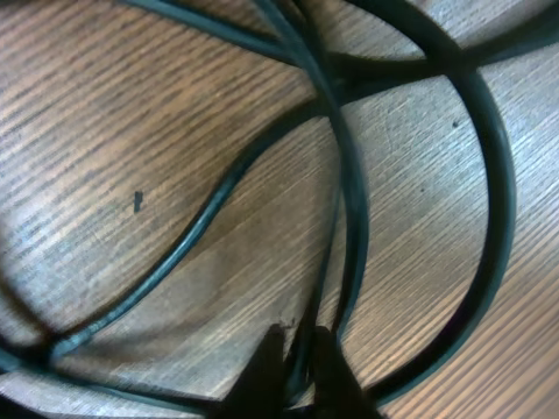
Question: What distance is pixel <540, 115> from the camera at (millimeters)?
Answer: ~166 millimeters

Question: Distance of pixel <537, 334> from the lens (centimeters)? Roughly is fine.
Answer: ~21 centimeters

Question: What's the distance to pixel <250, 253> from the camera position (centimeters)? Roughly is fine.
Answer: ~14 centimeters

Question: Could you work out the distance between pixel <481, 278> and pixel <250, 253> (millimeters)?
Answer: ~121 millimeters

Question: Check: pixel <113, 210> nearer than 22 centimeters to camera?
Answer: yes

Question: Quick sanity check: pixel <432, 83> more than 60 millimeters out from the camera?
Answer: yes

